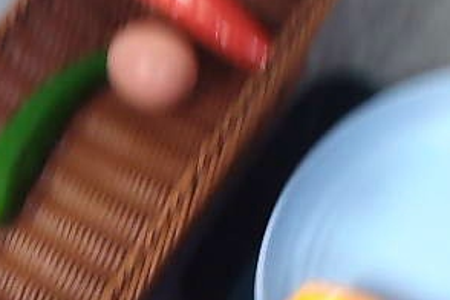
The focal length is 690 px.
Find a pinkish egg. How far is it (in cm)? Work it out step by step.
Pixel: (150, 60)
Edges: (118, 32), (183, 97)
Apparent size = √((183 − 118)² + (97 − 32)²) = 92 px
Actual size ≈ 5.2 cm
Distance = focal length × actual size / apparent size = 690 × 5.2 / 92 = 39.0 cm
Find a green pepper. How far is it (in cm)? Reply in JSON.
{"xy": [5, 175], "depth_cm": 39.9}
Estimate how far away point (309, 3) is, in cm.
35.9
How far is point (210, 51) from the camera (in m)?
0.437
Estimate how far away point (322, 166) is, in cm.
35.5
